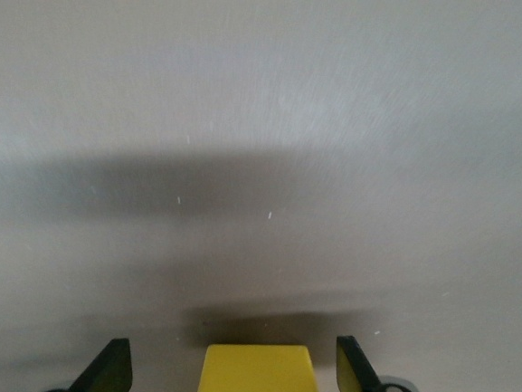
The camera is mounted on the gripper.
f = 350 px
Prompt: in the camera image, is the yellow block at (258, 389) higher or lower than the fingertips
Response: Lower.

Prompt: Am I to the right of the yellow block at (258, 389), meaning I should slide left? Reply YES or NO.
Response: NO.

